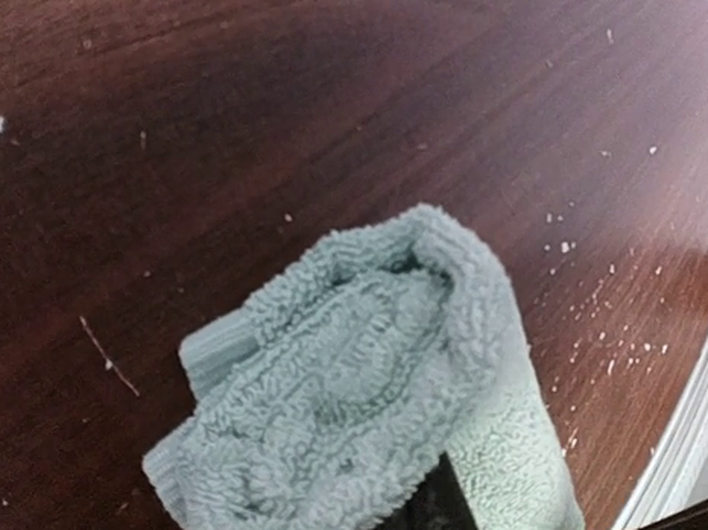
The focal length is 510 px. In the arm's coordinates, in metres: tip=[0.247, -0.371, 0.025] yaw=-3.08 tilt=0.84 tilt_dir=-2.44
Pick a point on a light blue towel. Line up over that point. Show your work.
Light blue towel: at (376, 360)
Spot straight below the gripper: (339, 426)
Gap right in the image ≈ -0.013 m, after correcting for the viewing angle (in raw pixels, the point is right of the landing spot)
Gap up in the image ≈ 0.027 m
Image right, in the arm's axes = (cos(yaw), sin(yaw)) = (cos(-3.08), sin(-3.08)) = (-0.998, -0.062)
Image up, in the arm's axes = (-sin(yaw), cos(yaw)) = (0.062, -0.998)
Move = gap right × image right + gap up × image up = -0.013 × (-0.998, -0.062) + 0.027 × (0.062, -0.998) = (0.015, -0.026) m
Goal = tip + move = (0.247, -0.371) + (0.015, -0.026) = (0.262, -0.397) m
Distance to move = √(0.015² + (-0.026)²) = 0.030 m
Lined up already (within 0.02 m)? 0.030 ≥ 0.02, so no
